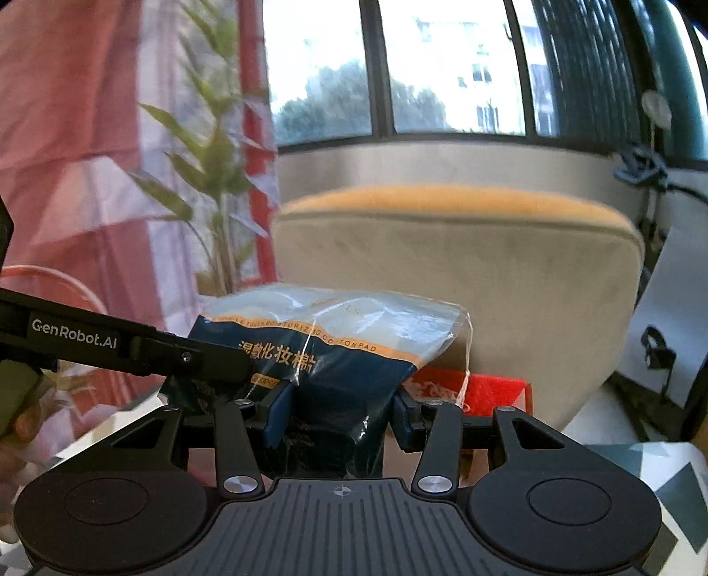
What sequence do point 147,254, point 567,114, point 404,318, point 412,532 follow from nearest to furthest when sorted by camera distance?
1. point 412,532
2. point 404,318
3. point 147,254
4. point 567,114

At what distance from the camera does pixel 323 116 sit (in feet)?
5.100

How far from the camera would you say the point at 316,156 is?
4.938 feet

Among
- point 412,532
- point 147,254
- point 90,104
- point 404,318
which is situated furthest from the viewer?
point 147,254

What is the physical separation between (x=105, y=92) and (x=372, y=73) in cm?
142.2

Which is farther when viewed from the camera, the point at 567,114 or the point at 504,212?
the point at 567,114

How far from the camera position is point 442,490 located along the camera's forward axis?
0.054 metres

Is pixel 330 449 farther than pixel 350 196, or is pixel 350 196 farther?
pixel 350 196

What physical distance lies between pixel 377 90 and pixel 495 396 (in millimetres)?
1615

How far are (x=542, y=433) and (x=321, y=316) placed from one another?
113 millimetres

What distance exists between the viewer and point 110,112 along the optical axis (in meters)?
0.389

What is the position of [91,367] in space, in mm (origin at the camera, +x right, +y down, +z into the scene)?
(-422, 99, 444)

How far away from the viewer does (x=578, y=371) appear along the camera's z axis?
1.006 feet

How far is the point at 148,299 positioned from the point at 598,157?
176.3 centimetres

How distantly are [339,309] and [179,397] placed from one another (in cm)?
9.9

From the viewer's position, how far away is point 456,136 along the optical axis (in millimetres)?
1322

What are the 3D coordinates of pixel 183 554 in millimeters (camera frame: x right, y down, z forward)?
(-24, 37, 36)

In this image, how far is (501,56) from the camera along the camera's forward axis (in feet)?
3.665

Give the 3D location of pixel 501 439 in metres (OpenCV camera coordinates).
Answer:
(0.041, 0.032, 0.071)

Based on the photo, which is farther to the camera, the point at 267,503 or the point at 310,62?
the point at 310,62

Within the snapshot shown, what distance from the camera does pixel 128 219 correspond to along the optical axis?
477 millimetres

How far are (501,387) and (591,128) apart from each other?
1677 millimetres

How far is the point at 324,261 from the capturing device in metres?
0.335
